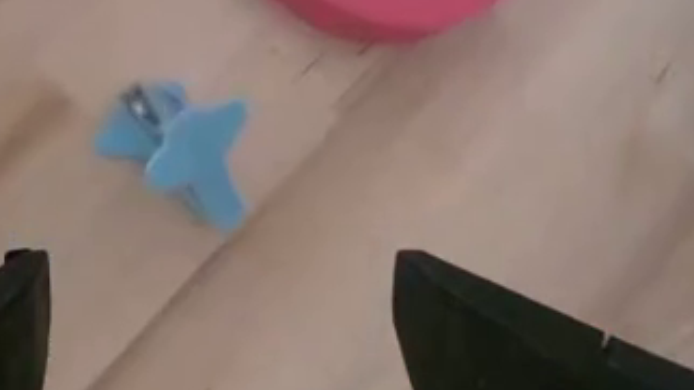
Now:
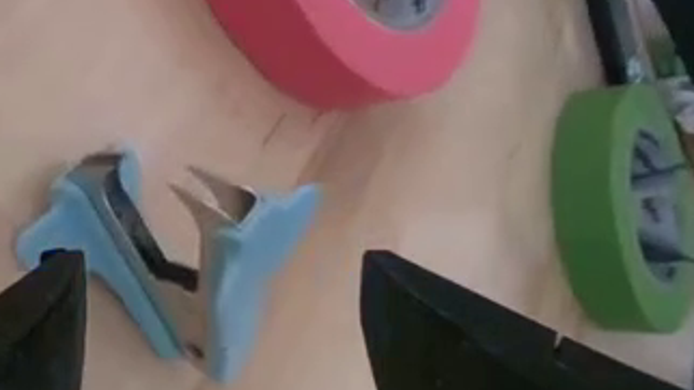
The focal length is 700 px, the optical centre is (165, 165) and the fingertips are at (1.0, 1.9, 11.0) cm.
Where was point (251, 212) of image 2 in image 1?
[174, 117]
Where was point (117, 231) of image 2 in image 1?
[148, 134]
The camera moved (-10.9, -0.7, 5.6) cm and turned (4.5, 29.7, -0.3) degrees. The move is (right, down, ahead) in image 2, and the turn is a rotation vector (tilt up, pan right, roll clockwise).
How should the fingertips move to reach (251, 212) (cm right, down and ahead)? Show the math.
Match in image 1: (174, 117)
Lens distortion: small
With the camera's turn undone = (174, 117) rotated by (-4.5, -29.7, 0.3) degrees = (-222, 169)
Parallax in x = -222 - 251 = -473 px
Pixels from centre = -222 - 165 = -387 px
Depth = (focal length * move right - pixels from centre * move ahead) / parallax = (700 * (-10.9) - (-387) * 5.6) / (-473) = (-7630 - (-2167.2)) / (-473) = -5462.8 / (-473) = 11.5 cm
Right of the camera = (x - centre x) * depth / focal length = (251 - 165) * 11.5 / 700 = 1.4 cm
Down from the camera = (y - centre y) * depth / focal length = (212 - 165) * 11.5 / 700 = 0.8 cm
From the fingertips = (right, down, depth) - fingertips = (1.4, 0.8, 11.5) - (1.0, 1.9, 11.0) = (0.4, -1.1, 0.5) cm
Between the fingers? maybe
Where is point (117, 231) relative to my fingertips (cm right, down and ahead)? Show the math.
Match in image 1: (148, 134)
Lens distortion: small
With the camera's turn undone = (148, 134) rotated by (-4.5, -29.7, 0.3) degrees = (-257, 189)
Parallax in x = -257 - 117 = -374 px
Pixels from centre = -257 - 165 = -422 px
Depth = (focal length * move right - pixels from centre * move ahead) / parallax = (700 * (-10.9) - (-422) * 5.6) / (-374) = (-7630 - (-2363.2)) / (-374) = -5266.8 / (-374) = 14.1 cm
Right of the camera = (x - centre x) * depth / focal length = (117 - 165) * 14.1 / 700 = -1.0 cm
Down from the camera = (y - centre y) * depth / focal length = (231 - 165) * 14.1 / 700 = 1.3 cm
From the fingertips = (right, down, depth) - fingertips = (-1.0, 1.3, 14.1) - (1.0, 1.9, 11.0) = (-2.0, -0.6, 3.1) cm
Between the fingers? no
